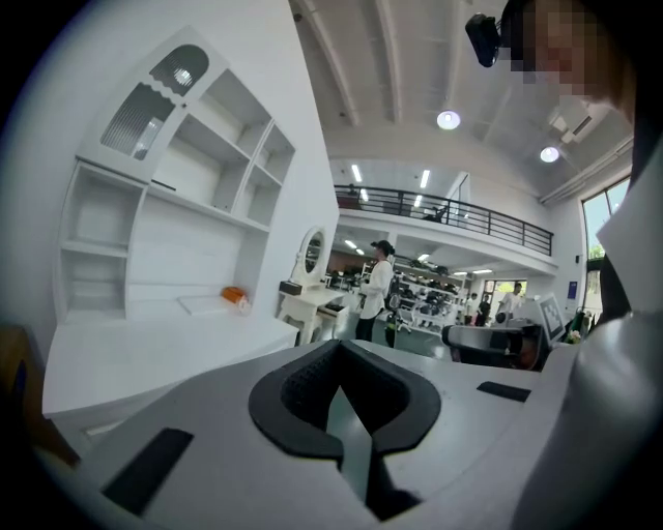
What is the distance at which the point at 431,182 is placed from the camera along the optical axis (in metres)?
4.34

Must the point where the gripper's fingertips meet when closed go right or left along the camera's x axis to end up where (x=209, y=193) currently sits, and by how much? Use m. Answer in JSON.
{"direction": "left", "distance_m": 0.723}

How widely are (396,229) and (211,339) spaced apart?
4133 millimetres

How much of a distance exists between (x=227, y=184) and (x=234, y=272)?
0.60 m

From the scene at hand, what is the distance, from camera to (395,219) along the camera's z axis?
12.461 ft

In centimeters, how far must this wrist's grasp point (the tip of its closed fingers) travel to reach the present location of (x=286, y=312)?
158.3

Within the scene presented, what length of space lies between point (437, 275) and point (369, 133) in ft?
15.33

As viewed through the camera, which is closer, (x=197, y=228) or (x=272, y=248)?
(x=197, y=228)

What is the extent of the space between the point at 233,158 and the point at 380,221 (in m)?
3.82

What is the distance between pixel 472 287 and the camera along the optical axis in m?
4.14

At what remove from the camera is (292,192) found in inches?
55.20

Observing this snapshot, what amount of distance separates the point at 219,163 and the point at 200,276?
0.69 metres

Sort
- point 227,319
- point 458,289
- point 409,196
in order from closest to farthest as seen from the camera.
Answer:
point 227,319 → point 458,289 → point 409,196

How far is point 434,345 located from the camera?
293.5 centimetres

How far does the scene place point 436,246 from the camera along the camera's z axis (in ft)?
13.62

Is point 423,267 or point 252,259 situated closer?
point 252,259

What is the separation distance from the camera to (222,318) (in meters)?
0.67

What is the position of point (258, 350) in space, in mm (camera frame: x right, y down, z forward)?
(-314, 351, 562)

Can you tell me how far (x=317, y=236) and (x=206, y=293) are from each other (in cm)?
148.9

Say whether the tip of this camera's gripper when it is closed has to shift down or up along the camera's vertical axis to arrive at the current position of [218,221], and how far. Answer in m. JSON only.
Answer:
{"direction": "up", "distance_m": 0.329}

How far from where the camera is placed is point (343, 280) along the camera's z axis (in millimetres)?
4866

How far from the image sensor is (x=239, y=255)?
3.355ft

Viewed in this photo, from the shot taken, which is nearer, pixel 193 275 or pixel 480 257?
pixel 193 275

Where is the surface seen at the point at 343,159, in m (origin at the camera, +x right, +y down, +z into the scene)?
(0.288, -3.505, 4.618)

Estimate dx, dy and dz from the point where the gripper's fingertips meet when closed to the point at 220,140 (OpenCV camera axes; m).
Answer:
(-0.528, -0.624, 0.392)

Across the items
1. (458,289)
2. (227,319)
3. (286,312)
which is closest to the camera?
(227,319)

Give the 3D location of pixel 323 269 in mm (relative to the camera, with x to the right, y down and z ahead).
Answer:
(-174, 69, 2471)
